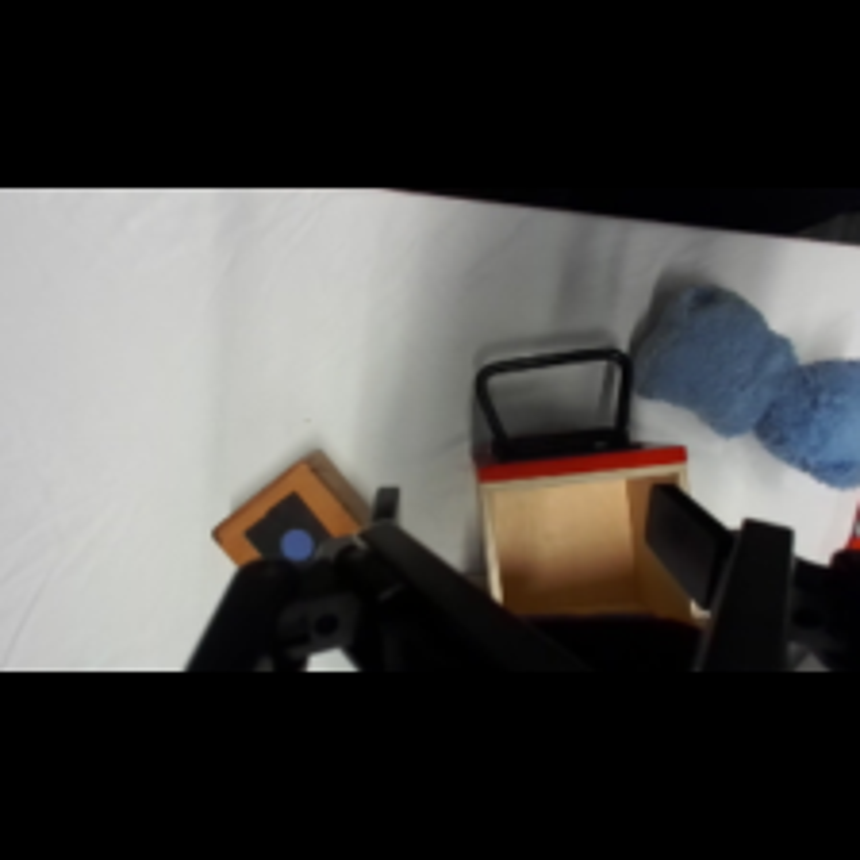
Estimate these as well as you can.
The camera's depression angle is 82 degrees.
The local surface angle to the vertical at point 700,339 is 74 degrees.
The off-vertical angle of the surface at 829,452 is 68 degrees.
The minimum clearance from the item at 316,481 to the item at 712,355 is 20.8 cm.
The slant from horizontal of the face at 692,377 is 31 degrees.
